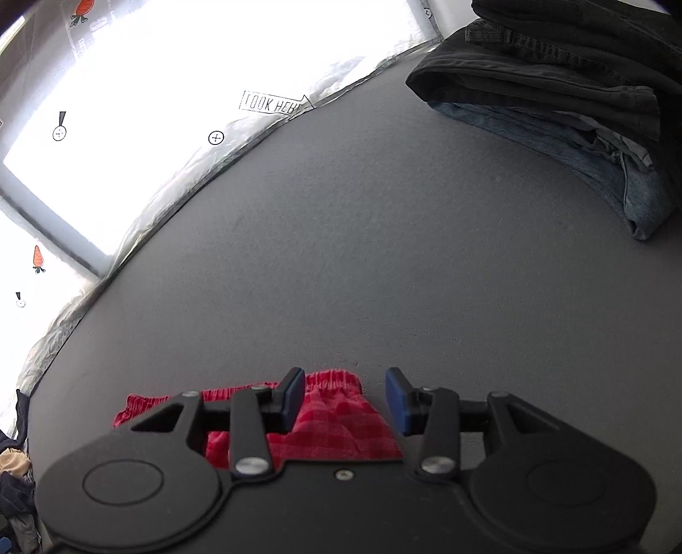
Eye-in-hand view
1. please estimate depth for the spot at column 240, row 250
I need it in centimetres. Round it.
37cm
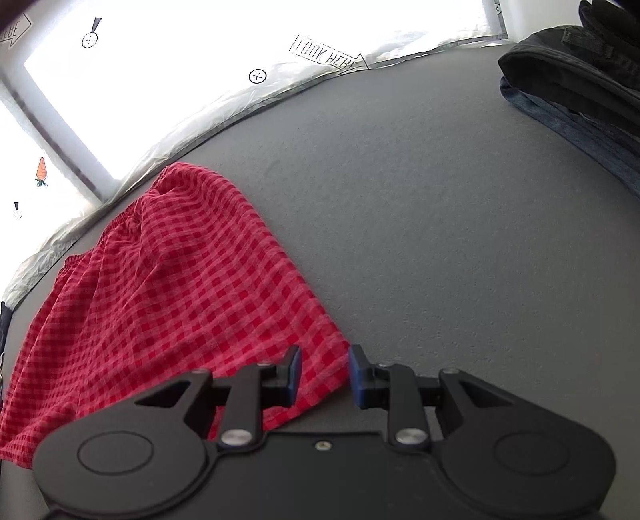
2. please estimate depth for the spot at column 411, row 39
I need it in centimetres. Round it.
38cm
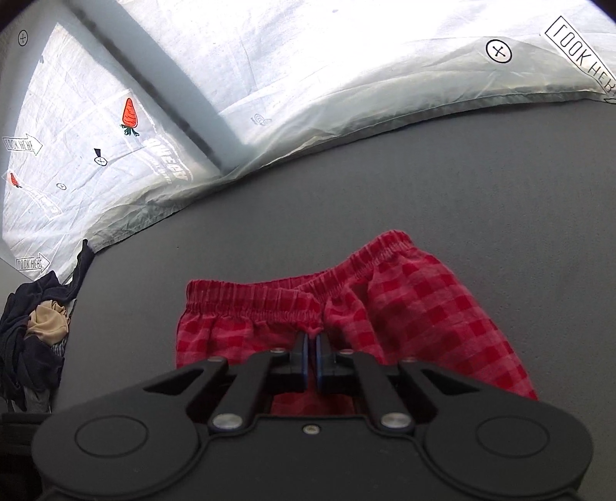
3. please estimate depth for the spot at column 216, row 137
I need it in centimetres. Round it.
31cm
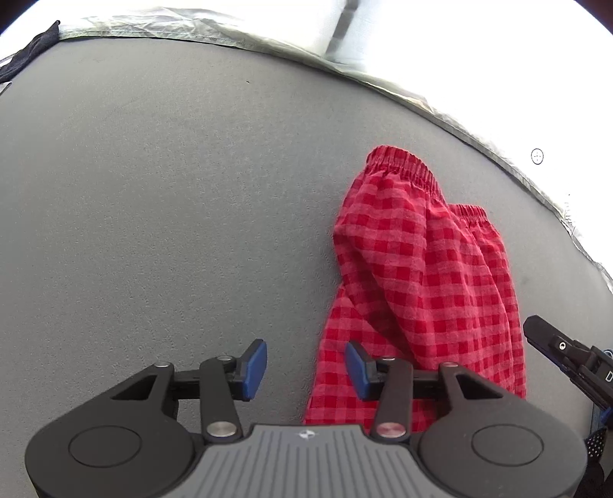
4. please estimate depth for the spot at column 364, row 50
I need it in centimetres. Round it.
24cm
